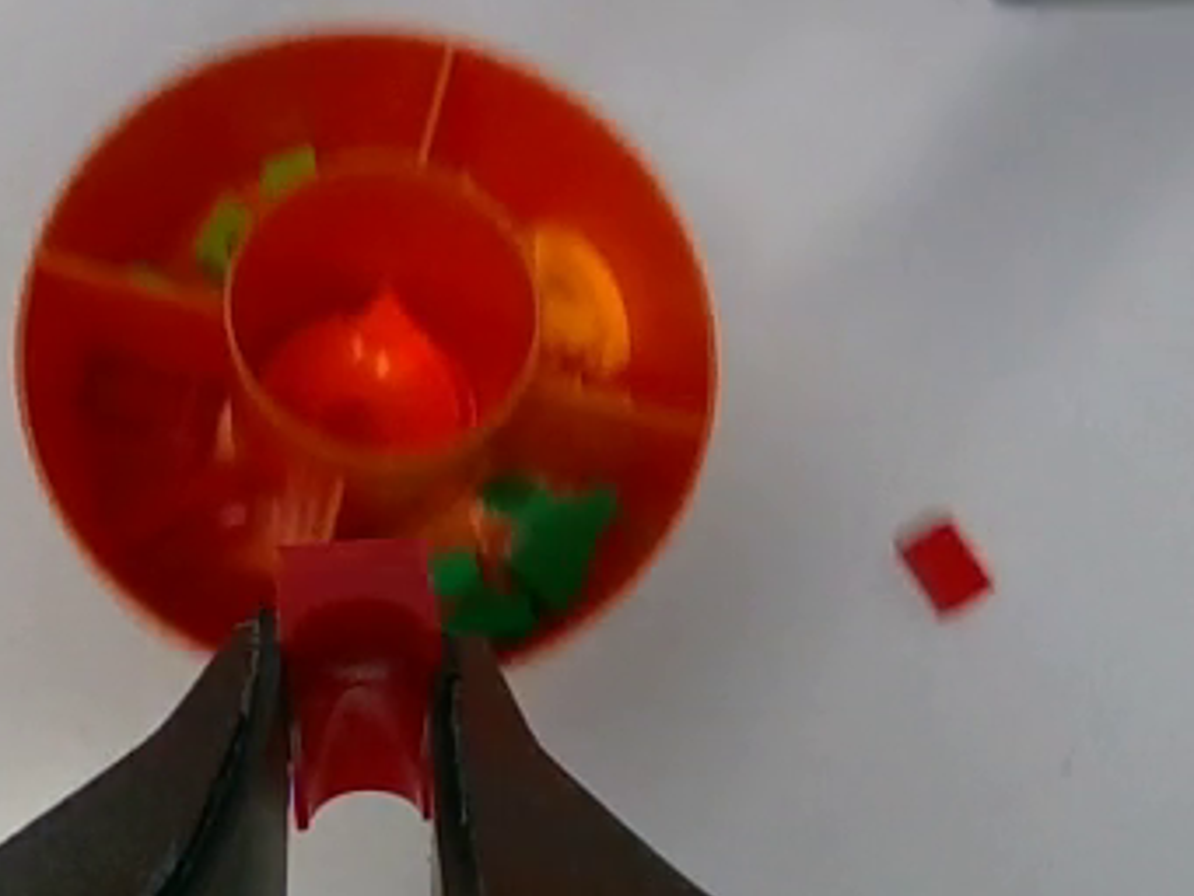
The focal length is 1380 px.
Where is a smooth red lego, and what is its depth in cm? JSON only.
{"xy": [936, 551], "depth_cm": 38.9}
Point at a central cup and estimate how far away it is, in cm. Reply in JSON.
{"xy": [376, 288], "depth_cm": 32.5}
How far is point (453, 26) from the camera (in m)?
0.412
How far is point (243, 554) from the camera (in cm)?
32.1
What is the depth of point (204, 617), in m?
0.297
